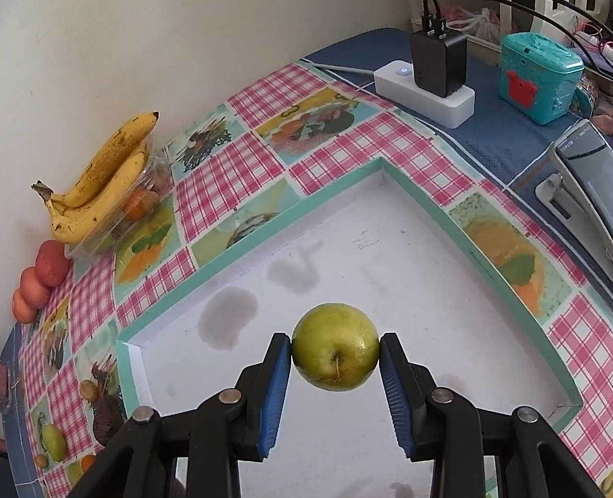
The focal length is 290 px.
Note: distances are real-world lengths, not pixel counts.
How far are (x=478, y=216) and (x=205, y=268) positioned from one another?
8.70 inches

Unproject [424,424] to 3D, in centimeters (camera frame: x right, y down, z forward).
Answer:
(3.1, 4.8, 6.5)

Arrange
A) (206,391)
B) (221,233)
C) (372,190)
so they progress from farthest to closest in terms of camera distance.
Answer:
(221,233) > (372,190) > (206,391)

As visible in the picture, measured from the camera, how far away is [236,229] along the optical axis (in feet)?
0.875

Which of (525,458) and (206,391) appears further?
(206,391)

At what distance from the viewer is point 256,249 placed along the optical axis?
0.235 m

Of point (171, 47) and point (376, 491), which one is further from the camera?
point (171, 47)

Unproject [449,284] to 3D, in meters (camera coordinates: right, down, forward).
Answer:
(0.098, 0.024, 0.183)

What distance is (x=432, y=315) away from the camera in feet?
0.582

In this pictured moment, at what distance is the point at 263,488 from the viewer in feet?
0.507

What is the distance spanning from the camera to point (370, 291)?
0.658 ft

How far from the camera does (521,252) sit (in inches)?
6.90

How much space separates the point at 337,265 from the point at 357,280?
20 mm

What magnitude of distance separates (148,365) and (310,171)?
9.49 inches

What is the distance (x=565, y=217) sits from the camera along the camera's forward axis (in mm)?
170

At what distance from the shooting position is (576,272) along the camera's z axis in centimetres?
14.9

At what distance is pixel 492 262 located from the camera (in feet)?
0.592

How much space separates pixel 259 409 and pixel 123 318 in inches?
10.96

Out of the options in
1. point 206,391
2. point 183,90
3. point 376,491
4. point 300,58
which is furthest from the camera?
point 300,58

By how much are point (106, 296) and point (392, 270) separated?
0.326m

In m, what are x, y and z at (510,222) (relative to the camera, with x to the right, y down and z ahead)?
(0.158, -0.023, 0.188)

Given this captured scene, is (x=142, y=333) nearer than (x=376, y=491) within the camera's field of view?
No

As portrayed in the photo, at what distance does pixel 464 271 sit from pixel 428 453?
15.1 cm
